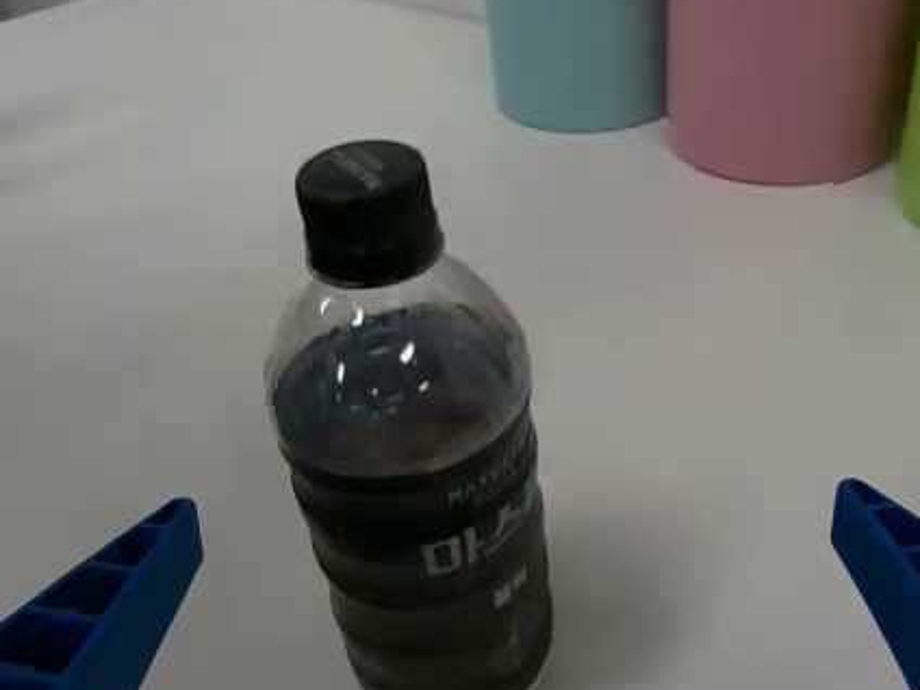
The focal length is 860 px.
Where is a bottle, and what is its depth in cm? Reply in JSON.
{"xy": [419, 443], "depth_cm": 20.0}
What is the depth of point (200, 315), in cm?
47.4
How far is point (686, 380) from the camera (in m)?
0.40
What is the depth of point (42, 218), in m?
0.59
